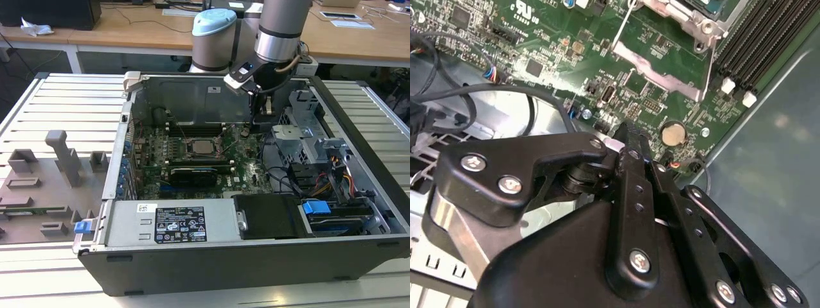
- range pixel [663, 283] to the flat green motherboard near [537, 39]: 0.178 meters
- depth of the flat green motherboard near [537, 39]: 0.183 meters
- camera distance difference pixel [668, 70] vs pixel [654, 76]: 0.053 meters
- pixel [663, 283] compared to pixel [530, 227], nearer: pixel [663, 283]
- pixel [669, 119] depth from viewpoint: 0.211 meters
- pixel [510, 75] z distance from camera: 0.196 meters
